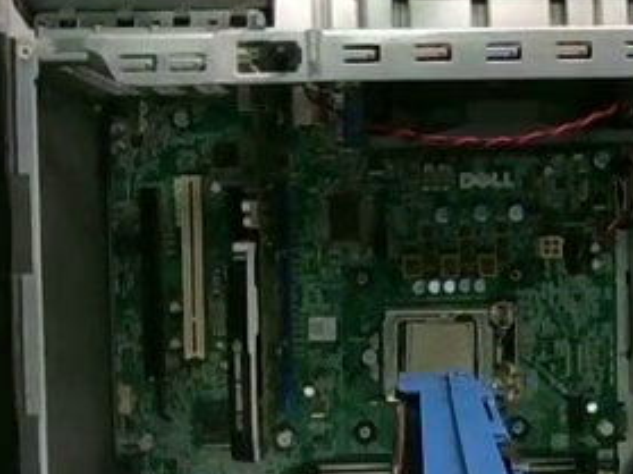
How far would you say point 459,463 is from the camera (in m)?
0.18

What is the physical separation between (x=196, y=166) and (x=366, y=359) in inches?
4.83

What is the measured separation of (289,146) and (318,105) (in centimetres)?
3.3

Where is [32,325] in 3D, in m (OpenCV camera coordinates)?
(-0.087, 0.027, 0.290)

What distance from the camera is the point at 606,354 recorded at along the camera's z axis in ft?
1.40

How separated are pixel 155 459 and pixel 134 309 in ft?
0.24

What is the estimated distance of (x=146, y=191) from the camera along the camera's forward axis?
430 millimetres

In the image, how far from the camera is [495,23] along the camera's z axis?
44.1 cm

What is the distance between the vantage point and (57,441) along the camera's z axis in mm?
316

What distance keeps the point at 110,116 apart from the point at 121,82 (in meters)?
0.16

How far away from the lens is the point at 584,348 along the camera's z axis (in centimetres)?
42.9

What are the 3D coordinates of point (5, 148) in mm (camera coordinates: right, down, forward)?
(-94, -27, 285)

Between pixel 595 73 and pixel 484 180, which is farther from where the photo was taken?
pixel 484 180

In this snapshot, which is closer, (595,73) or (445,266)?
(595,73)

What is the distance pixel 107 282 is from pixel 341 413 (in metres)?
0.13

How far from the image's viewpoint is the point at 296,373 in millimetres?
436

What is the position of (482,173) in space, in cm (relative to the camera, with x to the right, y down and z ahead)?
(8.0, -3.1, 42.8)

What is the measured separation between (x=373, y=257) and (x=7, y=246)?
191 mm

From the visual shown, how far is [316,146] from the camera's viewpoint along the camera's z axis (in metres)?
0.43

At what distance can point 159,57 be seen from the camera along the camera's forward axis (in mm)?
279

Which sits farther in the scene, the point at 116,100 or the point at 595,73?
the point at 116,100
